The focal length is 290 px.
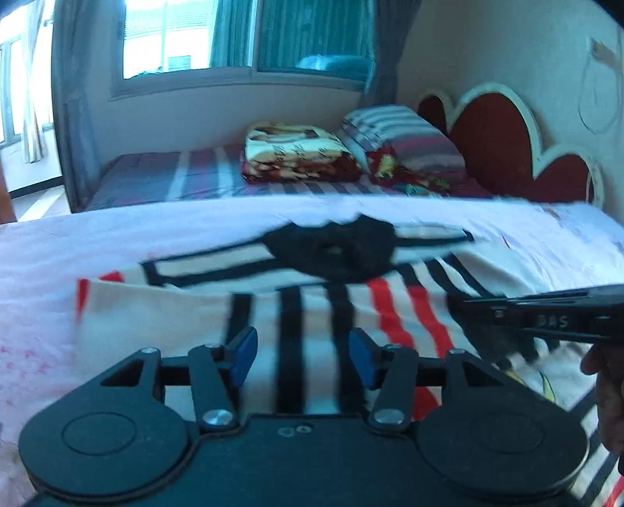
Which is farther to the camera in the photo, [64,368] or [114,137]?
[114,137]

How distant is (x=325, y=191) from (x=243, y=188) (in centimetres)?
30.7

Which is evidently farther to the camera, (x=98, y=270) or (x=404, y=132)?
(x=404, y=132)

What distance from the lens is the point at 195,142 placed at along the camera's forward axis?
1455mm

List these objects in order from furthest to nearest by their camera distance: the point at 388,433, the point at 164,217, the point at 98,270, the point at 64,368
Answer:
1. the point at 164,217
2. the point at 98,270
3. the point at 64,368
4. the point at 388,433

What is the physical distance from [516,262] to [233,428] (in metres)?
0.350

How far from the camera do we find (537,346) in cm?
18.4

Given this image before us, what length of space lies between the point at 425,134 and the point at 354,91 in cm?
65.3

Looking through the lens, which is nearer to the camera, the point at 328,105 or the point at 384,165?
the point at 384,165

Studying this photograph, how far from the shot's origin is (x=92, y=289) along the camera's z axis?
17.9 centimetres

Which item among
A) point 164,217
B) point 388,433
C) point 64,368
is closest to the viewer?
point 388,433

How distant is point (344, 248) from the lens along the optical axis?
0.270 m

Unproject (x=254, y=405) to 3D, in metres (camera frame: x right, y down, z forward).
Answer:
(-0.026, 0.073, 0.139)

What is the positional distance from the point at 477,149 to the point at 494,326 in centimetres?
153.2

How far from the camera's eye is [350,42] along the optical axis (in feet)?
5.133

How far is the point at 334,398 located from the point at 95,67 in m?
1.847

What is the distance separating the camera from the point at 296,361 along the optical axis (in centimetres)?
16.3

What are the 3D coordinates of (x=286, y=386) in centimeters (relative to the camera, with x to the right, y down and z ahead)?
(-1.0, 6.6, 14.9)

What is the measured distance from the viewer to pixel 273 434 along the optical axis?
0.058 metres

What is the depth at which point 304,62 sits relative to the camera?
157.4 centimetres

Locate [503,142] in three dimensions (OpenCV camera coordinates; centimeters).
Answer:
(101.9, -63.6, 112.9)

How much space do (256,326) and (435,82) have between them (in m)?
2.062

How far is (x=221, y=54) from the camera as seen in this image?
136.6 cm
